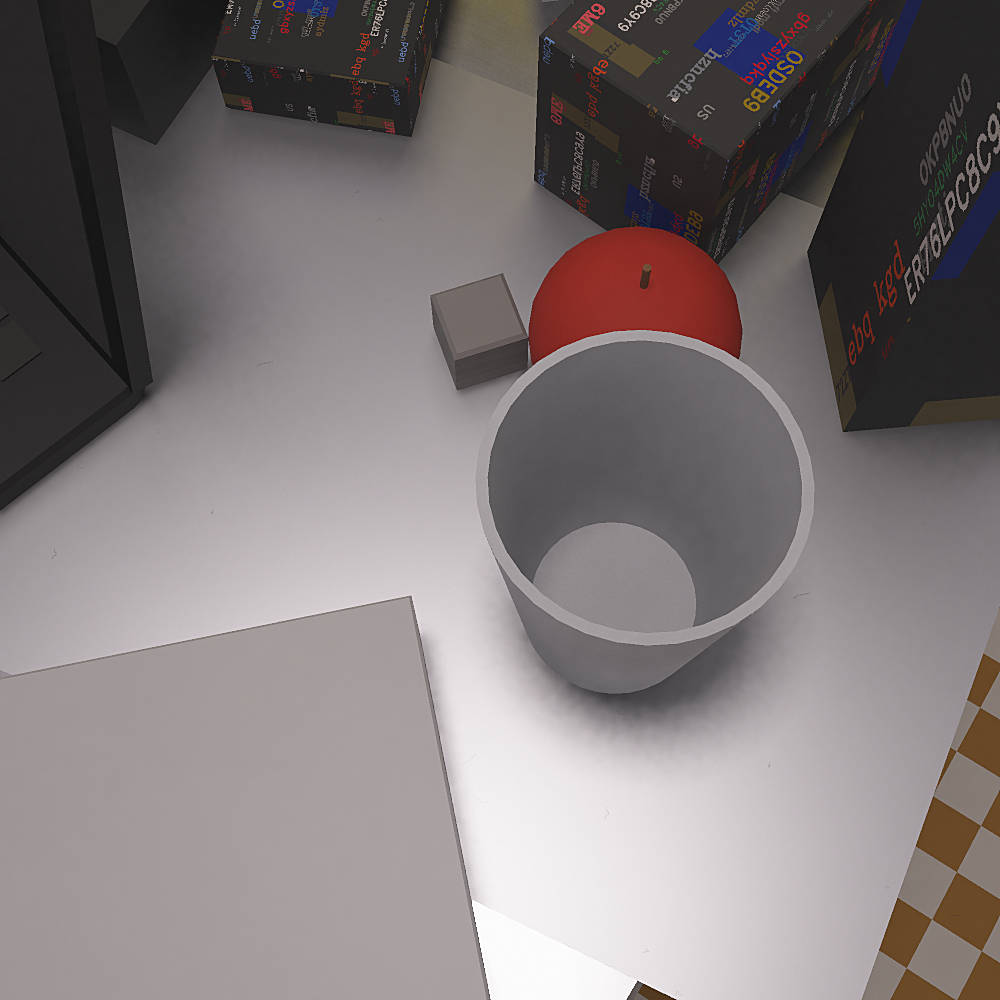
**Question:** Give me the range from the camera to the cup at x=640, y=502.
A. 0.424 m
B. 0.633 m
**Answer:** A

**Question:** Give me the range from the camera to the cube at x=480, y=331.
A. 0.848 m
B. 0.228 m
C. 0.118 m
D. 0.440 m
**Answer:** D

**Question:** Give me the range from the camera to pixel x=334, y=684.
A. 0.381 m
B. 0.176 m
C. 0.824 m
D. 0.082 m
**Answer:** A

